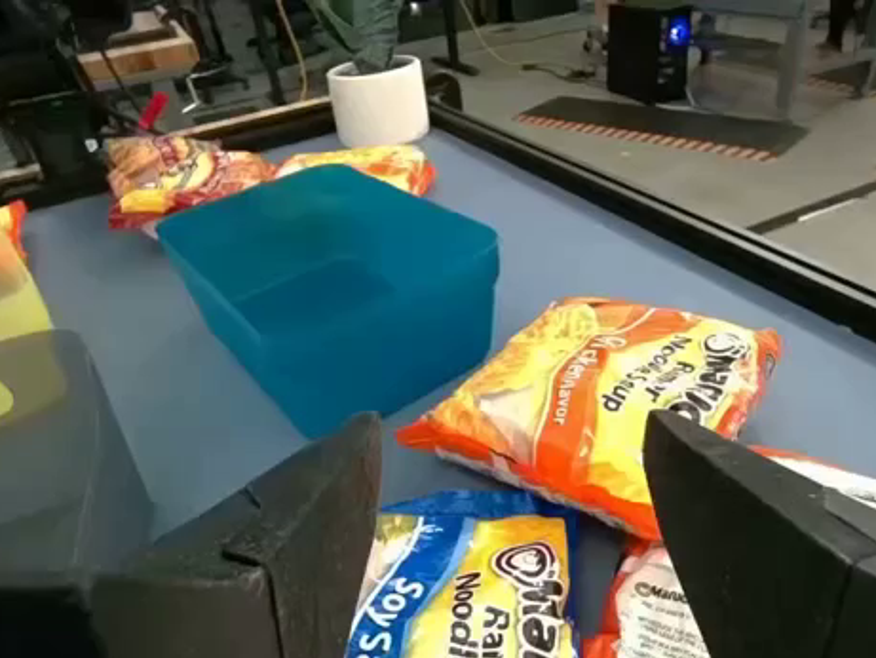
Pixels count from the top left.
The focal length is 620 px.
In a straight line, how far is the blue-and-yellow packet seen at (474, 590) from the fingertips? Tell me briefly.
Looks like 11.1 centimeters.

In a straight line, how far is the orange packet seen at (605, 398) from the fingertips? Tell me briefly.
Looks like 13.9 centimeters.

